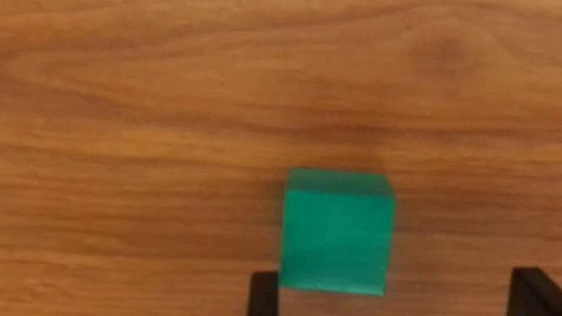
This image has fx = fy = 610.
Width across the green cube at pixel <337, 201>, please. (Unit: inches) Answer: That'd be about 1.2in.
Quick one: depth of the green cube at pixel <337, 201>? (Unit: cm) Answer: Around 17.1cm.
